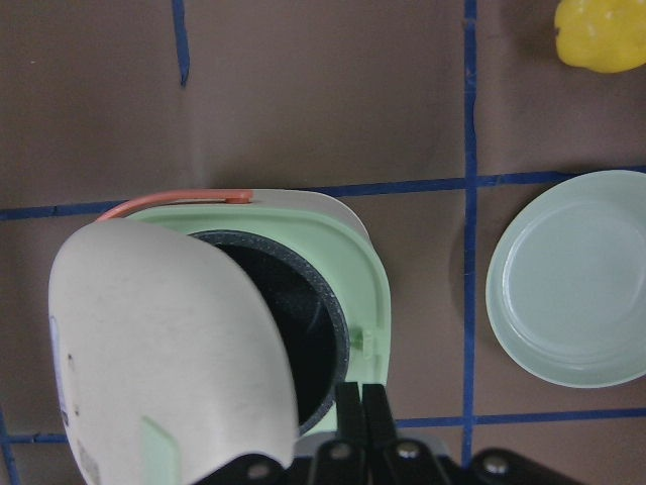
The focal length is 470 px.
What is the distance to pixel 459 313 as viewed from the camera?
0.442 metres

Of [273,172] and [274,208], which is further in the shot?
[273,172]

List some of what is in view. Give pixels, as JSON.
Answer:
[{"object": "dark inner pot", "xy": [308, 314]}]

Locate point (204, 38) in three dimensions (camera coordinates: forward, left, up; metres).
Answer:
(0.394, 0.105, 0.170)

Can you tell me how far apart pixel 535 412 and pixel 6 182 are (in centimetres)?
55.2

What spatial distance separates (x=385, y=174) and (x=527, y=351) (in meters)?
0.209

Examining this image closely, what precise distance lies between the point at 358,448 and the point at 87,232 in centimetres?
18.9

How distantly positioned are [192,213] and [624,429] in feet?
1.550

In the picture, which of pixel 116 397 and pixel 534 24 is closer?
pixel 116 397

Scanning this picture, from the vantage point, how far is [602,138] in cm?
40.2

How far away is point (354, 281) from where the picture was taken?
0.853 feet

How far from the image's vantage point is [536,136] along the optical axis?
0.404 metres

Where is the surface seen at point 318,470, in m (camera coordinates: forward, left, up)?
(0.107, 0.002, -0.053)

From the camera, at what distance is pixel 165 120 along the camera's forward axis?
0.411m

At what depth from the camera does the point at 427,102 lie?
400mm

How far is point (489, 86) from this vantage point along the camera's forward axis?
39.6cm

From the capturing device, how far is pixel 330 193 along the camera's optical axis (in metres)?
0.419
